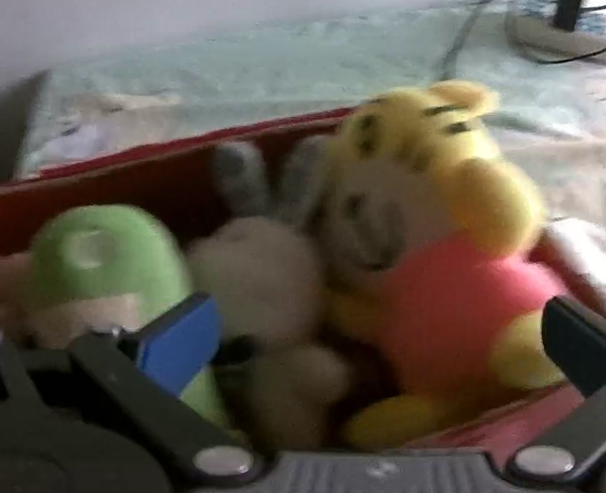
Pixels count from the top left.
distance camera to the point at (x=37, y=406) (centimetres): 7
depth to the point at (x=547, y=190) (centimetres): 44
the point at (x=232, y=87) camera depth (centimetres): 55
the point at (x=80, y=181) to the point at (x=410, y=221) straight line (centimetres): 17
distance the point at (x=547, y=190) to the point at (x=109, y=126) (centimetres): 41
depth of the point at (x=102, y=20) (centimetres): 58
